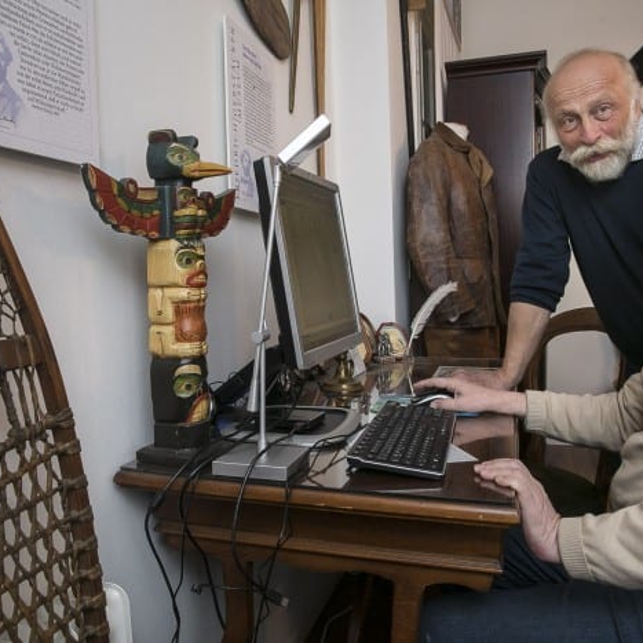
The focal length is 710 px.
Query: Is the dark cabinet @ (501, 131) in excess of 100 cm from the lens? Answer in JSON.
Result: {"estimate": true}
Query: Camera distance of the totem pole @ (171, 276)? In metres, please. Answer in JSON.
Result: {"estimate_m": 1.056}
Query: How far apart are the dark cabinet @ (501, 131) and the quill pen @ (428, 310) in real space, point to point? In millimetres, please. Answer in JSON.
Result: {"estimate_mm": 1395}
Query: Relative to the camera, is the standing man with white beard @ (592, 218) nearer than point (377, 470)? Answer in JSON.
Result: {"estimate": false}
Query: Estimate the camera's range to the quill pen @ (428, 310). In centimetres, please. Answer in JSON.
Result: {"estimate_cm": 201.1}
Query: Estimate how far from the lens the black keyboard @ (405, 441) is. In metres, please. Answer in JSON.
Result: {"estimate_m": 1.128}
